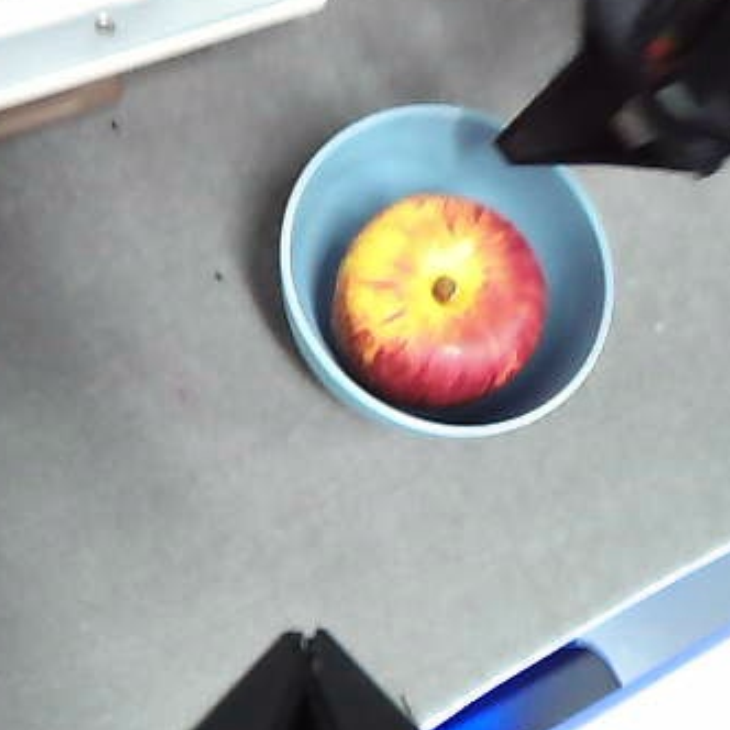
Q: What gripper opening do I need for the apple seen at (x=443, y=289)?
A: ~7.1cm
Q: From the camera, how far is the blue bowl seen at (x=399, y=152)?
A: ~36.7cm
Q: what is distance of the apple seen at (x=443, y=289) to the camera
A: ~33.1cm
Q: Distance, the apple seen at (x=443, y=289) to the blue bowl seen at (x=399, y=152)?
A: ~6.7cm
